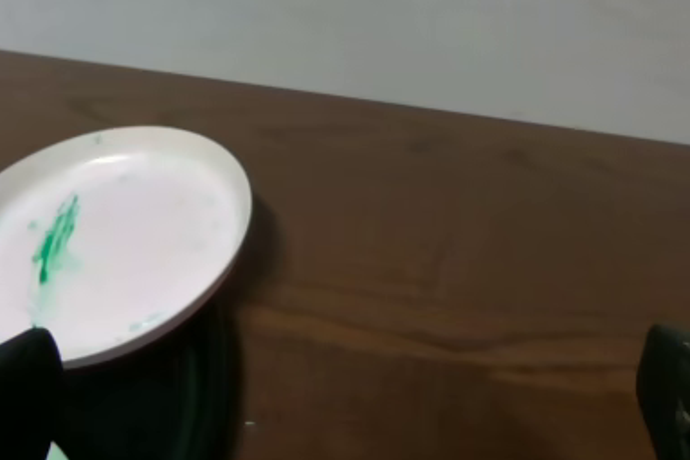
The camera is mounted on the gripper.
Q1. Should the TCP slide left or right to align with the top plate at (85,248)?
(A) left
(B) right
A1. (A) left

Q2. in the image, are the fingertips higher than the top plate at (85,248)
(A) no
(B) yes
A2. (A) no

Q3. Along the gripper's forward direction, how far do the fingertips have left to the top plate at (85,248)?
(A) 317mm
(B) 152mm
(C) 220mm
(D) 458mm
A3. (C) 220mm

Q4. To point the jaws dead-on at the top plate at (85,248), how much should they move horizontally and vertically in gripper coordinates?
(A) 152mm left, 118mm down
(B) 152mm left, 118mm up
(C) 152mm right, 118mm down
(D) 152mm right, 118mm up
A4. (A) 152mm left, 118mm down

